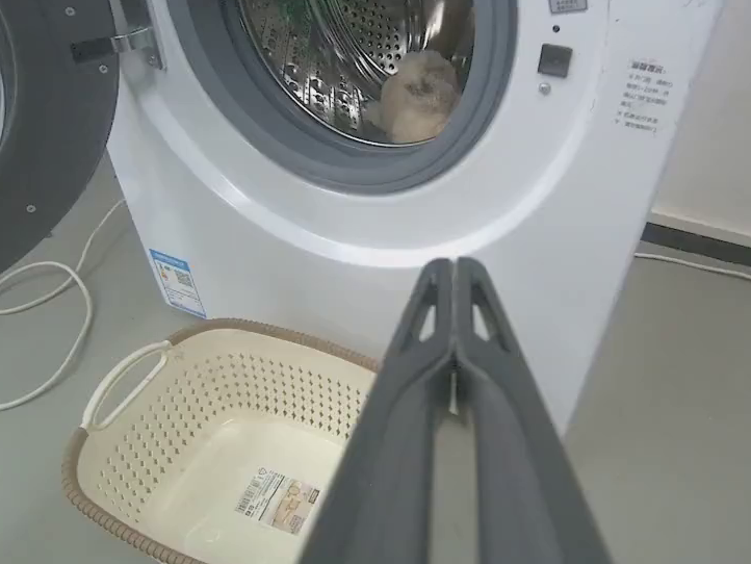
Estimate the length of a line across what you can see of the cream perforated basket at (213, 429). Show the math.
True size ≈ 25.2 cm
Endpoints: (158, 561), (258, 323)
Apparent size = sqrt((258 - 158)^2 + (561 - 323)^2) = 258 px
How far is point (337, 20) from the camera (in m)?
0.828
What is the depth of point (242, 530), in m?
0.547
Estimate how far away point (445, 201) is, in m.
0.485
